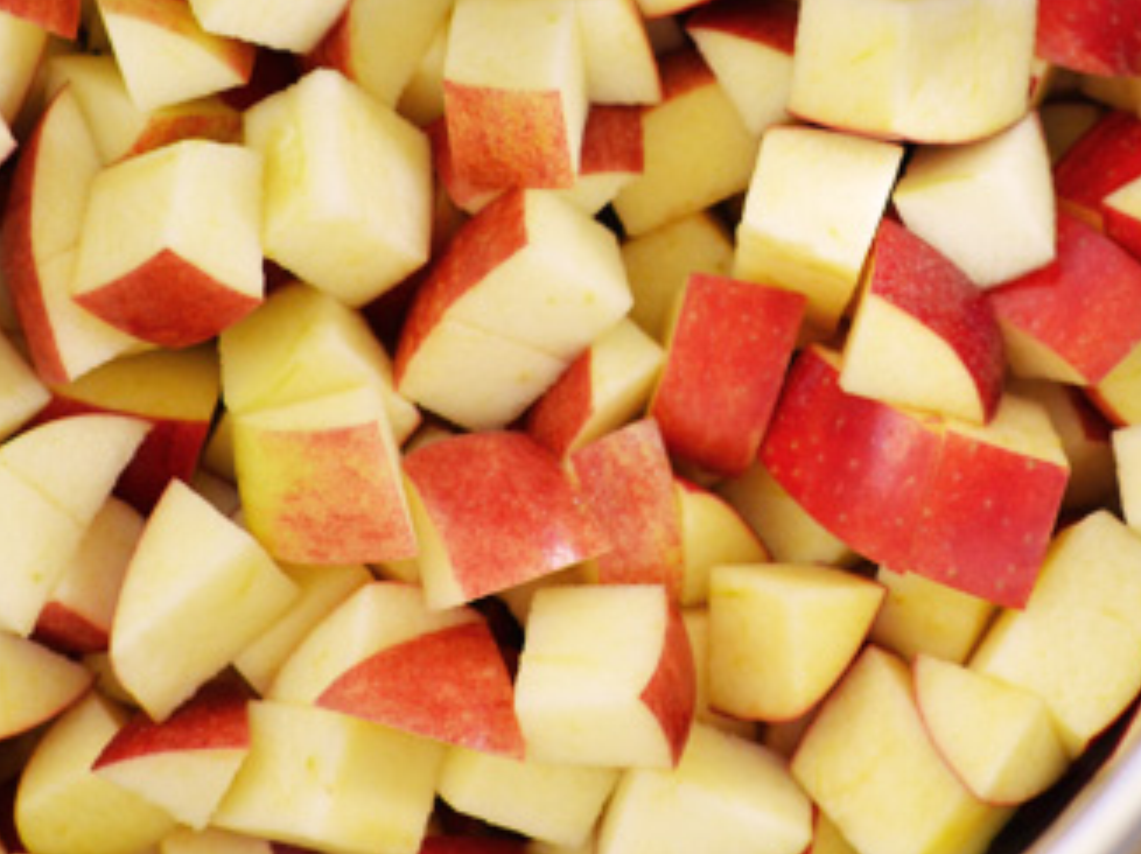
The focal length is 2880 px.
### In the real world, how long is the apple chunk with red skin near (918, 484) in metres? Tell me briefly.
Probably 0.041 m.

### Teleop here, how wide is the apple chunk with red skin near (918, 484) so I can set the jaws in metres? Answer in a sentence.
It's about 0.021 m across.

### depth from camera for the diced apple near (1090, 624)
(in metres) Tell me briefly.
Around 0.395 m.

